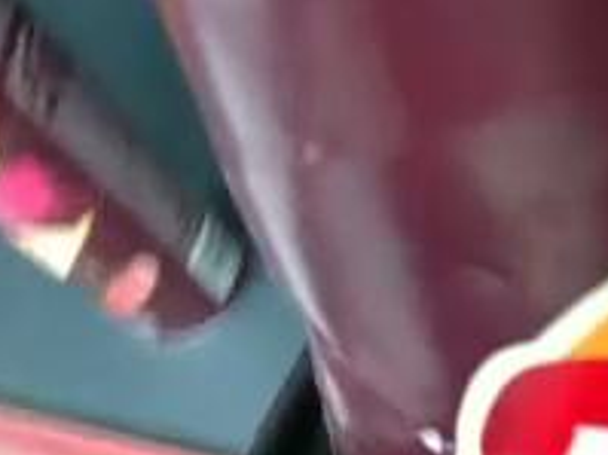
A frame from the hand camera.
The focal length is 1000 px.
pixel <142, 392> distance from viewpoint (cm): 49.8
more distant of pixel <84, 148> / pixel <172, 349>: pixel <172, 349>
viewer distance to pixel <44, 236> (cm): 40.8
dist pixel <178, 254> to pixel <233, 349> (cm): 6.9
